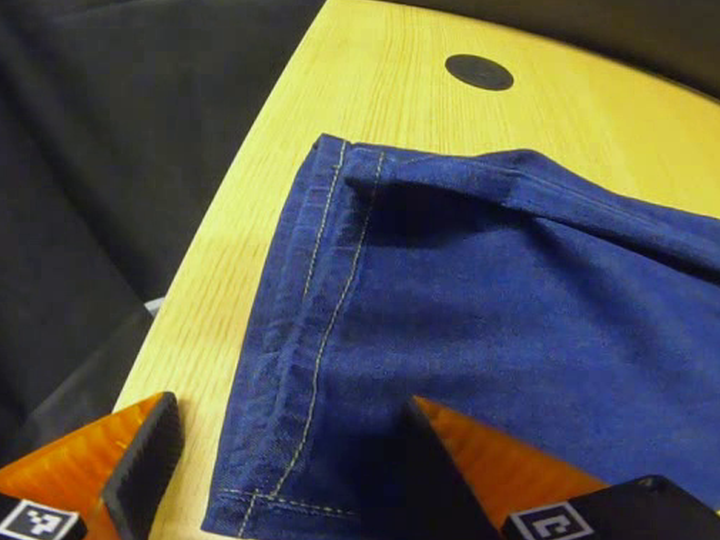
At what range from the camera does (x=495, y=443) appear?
11.3cm

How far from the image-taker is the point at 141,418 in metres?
0.116

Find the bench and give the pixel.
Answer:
(379, 66)

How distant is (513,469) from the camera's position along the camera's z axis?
10.1 cm

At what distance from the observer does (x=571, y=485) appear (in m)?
0.091

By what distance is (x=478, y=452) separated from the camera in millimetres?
110
